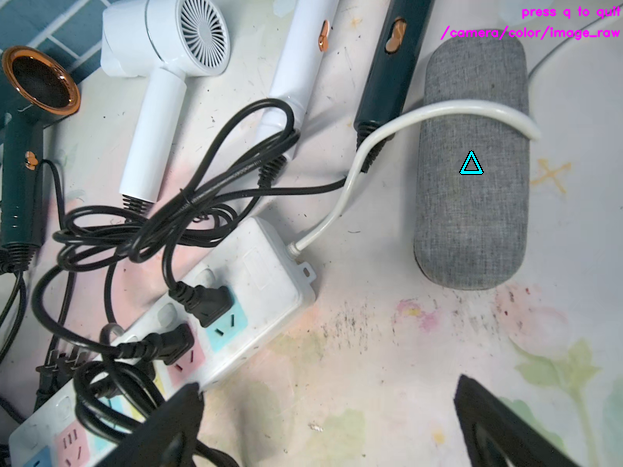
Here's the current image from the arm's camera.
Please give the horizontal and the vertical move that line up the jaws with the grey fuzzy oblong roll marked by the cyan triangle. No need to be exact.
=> Right: 87 mm and up: 58 mm.
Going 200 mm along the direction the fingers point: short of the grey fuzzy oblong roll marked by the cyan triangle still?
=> No.
